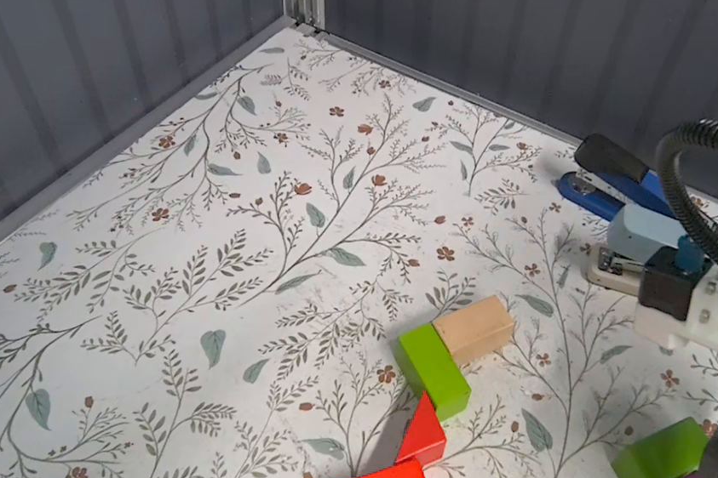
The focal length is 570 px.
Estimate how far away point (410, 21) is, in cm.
71.6
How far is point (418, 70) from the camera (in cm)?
75.5
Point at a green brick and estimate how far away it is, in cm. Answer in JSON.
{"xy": [436, 370], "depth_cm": 41.1}
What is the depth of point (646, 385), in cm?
45.5
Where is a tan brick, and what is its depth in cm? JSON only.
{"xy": [475, 325], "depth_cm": 43.9}
